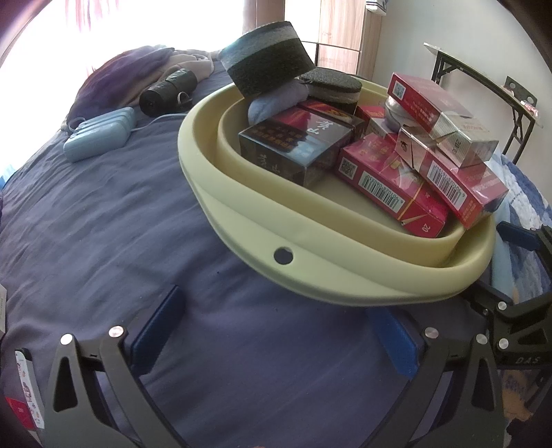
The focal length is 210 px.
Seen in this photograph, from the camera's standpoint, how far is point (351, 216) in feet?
0.279

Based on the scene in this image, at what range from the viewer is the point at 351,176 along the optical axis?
0.410 feet

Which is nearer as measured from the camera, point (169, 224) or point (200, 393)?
point (200, 393)

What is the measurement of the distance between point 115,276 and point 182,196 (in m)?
0.079

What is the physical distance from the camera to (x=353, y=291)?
6.4 centimetres

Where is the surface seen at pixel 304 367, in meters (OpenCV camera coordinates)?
(0.015, 0.071, 0.089)

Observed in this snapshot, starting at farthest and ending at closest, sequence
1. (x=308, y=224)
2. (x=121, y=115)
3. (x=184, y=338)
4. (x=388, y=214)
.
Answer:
1. (x=121, y=115)
2. (x=388, y=214)
3. (x=184, y=338)
4. (x=308, y=224)

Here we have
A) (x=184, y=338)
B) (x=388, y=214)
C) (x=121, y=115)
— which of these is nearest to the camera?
(x=184, y=338)

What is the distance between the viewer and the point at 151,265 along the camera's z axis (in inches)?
4.61

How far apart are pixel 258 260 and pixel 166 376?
86mm

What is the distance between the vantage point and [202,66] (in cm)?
27.9

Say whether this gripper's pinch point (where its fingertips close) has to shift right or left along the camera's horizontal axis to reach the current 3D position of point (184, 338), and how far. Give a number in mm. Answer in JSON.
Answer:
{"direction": "left", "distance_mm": 49}

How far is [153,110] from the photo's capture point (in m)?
0.214

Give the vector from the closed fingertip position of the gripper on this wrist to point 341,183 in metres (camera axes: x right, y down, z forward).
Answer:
(0.045, -0.064, 0.003)

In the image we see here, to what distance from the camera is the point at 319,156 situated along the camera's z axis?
0.355ft

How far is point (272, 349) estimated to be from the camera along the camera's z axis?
0.094 metres

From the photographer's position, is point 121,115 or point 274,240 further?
point 121,115

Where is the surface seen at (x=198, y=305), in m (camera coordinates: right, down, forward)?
(-0.043, 0.044, 0.107)

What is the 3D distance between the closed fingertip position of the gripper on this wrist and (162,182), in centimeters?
12.2

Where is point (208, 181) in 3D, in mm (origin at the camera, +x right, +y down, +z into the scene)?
(-28, -19, 83)

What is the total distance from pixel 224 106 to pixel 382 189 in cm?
12.8

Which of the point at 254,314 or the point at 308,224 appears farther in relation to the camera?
the point at 254,314

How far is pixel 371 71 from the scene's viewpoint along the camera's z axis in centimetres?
124.2

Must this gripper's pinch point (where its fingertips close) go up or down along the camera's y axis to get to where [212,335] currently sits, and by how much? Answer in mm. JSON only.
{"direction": "down", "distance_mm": 23}

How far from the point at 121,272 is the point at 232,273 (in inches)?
3.15

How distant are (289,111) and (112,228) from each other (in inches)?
6.34

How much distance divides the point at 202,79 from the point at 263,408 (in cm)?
42.8
